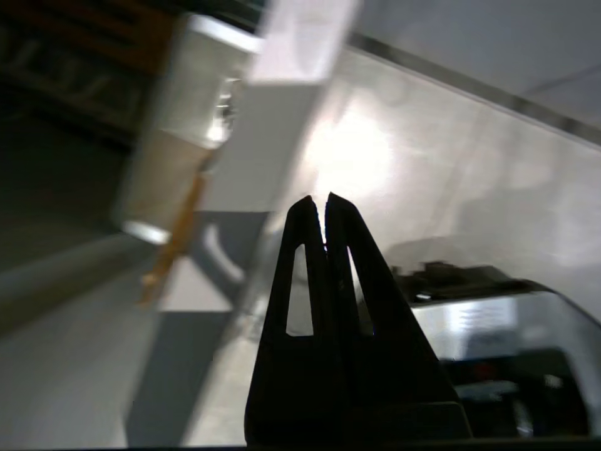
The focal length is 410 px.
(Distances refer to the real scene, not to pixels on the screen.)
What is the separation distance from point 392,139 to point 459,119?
0.14 meters

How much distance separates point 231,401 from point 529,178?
0.84m

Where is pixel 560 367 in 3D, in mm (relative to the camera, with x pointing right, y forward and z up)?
(393, 620, -215)

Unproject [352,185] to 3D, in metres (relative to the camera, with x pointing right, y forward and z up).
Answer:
(0.110, 0.900, 0.089)

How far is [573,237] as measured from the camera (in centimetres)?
88.6

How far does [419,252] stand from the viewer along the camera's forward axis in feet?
3.00

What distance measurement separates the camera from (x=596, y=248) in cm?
88.6

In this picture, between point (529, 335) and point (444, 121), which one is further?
point (444, 121)

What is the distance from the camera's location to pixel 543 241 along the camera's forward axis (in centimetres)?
89.2

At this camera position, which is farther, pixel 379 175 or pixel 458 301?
pixel 379 175

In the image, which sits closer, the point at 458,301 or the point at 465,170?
the point at 458,301

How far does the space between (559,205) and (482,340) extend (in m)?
0.42

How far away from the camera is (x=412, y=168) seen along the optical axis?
89.0 cm

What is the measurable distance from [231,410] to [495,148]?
842 mm

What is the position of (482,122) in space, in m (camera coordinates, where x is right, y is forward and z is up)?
(0.382, 0.871, 0.218)

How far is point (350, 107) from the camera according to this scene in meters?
0.88

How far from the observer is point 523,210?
88.8 centimetres

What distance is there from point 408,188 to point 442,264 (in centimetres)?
18.2

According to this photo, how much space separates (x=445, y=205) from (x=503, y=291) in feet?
0.92

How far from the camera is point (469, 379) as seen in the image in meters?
0.64

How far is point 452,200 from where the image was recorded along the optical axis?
0.90 metres
